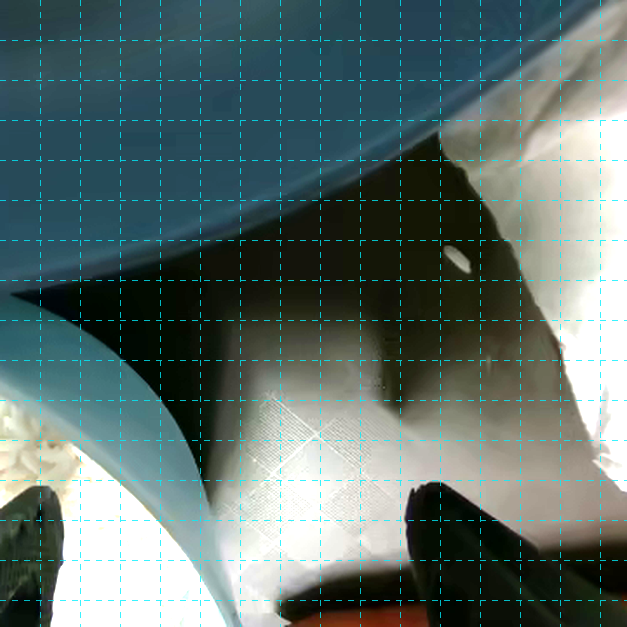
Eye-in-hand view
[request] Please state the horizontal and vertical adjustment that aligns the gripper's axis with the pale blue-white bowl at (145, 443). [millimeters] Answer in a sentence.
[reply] That's 12 millimeters to the left and 21 millimeters up.
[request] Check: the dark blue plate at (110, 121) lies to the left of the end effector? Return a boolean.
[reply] True
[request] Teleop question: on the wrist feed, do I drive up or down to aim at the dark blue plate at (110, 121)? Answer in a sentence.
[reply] Head up to aim at the dark blue plate at (110, 121).
